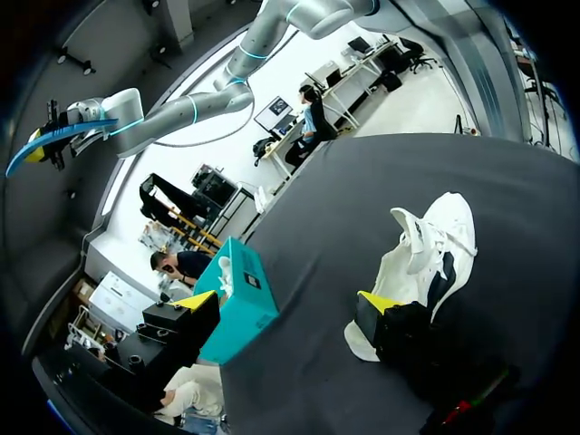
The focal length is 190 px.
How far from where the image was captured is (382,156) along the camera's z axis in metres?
0.516

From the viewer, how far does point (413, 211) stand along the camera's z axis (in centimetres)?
33.2

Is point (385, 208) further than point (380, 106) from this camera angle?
No

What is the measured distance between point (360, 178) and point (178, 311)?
574 millimetres

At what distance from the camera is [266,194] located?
9.733ft

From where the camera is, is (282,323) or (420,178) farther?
(282,323)

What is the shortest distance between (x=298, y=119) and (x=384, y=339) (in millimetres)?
3057

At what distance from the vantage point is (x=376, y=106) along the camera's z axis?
2.595 meters

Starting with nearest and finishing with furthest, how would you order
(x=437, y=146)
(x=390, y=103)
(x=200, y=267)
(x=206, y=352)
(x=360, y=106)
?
(x=437, y=146)
(x=206, y=352)
(x=200, y=267)
(x=390, y=103)
(x=360, y=106)

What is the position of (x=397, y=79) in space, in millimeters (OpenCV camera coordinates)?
(1951, -2561, 2287)

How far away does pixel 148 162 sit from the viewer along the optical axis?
2.519 meters

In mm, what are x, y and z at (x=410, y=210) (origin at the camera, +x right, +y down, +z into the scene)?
(254, -24, 338)

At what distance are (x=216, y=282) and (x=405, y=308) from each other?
2.701 ft

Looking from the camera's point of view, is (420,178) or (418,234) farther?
(420,178)

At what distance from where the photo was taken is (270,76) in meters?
2.651

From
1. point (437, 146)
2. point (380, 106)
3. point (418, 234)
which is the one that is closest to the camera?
point (418, 234)

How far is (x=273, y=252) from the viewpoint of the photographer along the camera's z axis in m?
0.687

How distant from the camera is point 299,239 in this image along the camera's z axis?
608 millimetres

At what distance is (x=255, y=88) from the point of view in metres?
2.661

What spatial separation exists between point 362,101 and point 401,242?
419.7 cm

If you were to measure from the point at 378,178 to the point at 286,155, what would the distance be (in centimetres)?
237.6

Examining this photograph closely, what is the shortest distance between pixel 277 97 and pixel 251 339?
3337 millimetres

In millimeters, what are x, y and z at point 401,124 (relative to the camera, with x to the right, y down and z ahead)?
(1340, -1153, 1758)
